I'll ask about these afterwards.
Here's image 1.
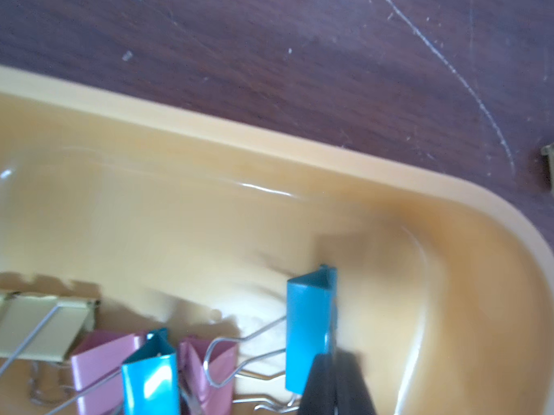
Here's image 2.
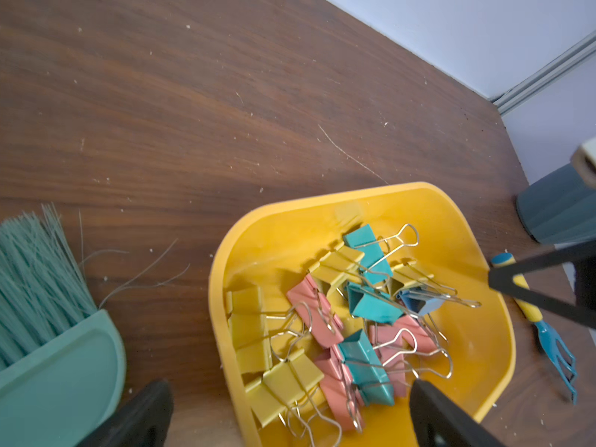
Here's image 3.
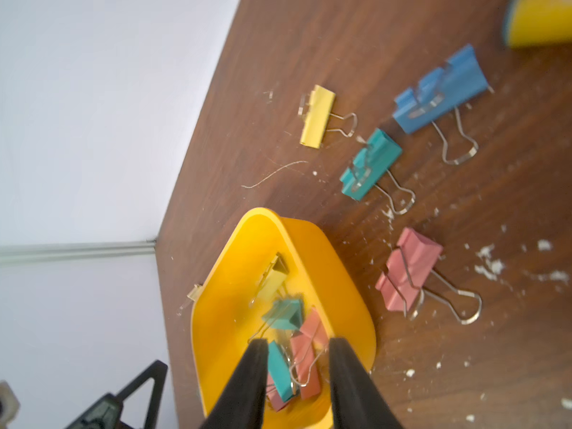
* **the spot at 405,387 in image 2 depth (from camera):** 0.201m
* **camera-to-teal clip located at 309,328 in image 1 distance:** 0.116m
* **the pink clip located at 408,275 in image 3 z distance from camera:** 0.170m
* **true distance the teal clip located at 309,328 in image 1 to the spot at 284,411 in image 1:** 0.065m
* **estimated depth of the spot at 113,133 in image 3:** 0.497m
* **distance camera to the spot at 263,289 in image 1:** 0.145m
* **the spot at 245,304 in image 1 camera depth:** 0.147m
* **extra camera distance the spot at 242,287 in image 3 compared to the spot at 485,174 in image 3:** 0.189m
